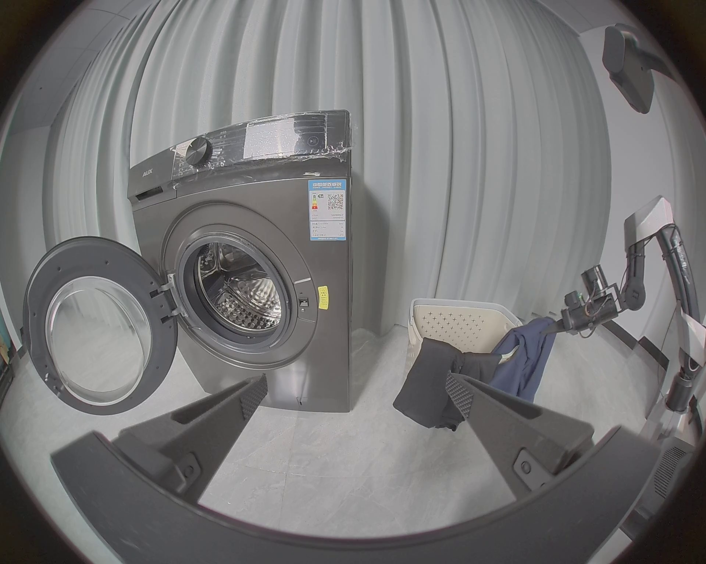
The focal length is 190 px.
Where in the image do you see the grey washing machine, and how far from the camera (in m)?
(250, 272), 0.708 m

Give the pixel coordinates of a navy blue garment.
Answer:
[526,356]

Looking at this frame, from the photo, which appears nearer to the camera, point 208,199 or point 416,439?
point 208,199

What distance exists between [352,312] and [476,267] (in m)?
0.716

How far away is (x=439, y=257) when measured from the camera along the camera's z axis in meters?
0.848

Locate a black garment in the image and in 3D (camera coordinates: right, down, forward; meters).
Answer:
[430, 378], at (0.197, 0.247, 0.433)

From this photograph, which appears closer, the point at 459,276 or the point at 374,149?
the point at 374,149

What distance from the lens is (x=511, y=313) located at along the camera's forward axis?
0.550 meters

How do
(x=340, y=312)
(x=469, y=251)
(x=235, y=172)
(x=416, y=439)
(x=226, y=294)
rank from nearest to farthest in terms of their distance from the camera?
(x=235, y=172), (x=340, y=312), (x=416, y=439), (x=226, y=294), (x=469, y=251)

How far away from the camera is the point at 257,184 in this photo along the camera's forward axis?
30.6cm

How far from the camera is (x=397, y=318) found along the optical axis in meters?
1.054

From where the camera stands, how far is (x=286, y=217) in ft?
1.093

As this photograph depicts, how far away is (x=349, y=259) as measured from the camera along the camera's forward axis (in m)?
0.369

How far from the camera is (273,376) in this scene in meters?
0.505

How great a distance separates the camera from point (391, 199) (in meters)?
0.739

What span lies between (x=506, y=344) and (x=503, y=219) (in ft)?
2.303

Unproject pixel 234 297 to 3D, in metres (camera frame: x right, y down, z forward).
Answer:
(-0.477, 0.065, 0.700)

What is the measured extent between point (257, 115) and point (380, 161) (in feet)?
1.896

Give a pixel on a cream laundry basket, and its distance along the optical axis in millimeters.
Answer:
[471, 308], 642 millimeters

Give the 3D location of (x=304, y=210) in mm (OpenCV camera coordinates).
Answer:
(-87, -128, 328)

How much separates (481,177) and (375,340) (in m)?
0.967
